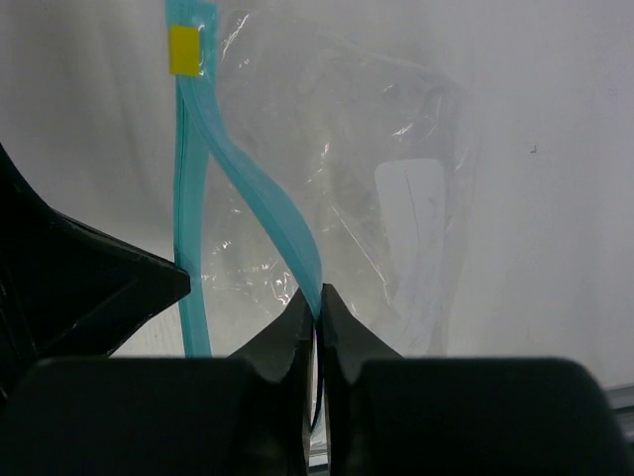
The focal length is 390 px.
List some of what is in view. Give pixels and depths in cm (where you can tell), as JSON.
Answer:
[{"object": "bag", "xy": [396, 218], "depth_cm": 25.6}, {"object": "zipper", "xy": [267, 193]}]

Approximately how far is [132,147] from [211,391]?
23.7 cm

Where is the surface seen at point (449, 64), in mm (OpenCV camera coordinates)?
(81, -111, 242)

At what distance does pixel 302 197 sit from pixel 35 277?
15.2cm

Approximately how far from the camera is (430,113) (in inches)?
9.70

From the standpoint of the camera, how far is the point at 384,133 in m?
0.25

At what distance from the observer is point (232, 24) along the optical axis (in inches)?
8.91

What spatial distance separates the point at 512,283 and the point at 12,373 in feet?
0.91

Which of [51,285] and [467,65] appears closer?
[51,285]

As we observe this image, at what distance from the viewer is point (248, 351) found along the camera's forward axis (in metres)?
0.08

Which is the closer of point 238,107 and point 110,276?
point 110,276

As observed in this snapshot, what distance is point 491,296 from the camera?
0.896ft

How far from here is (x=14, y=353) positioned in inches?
4.78

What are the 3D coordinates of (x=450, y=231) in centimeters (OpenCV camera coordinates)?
(8.7, -0.7, 26.2)

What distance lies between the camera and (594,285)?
0.28m

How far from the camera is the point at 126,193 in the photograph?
23.7 cm

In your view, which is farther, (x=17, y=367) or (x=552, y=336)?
(x=552, y=336)

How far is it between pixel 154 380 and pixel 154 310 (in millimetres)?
160
